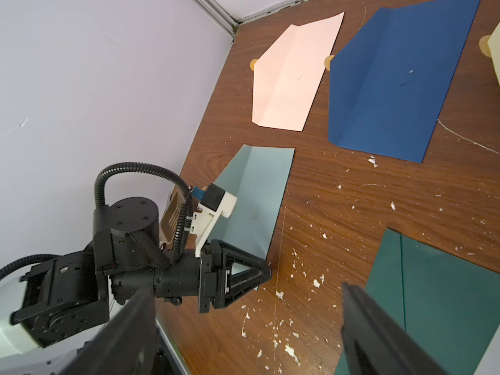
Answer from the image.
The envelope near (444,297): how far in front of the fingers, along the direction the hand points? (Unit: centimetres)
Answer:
10.8 cm
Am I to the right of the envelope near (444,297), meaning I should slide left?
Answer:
no
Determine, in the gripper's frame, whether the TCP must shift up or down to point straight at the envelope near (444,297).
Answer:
down
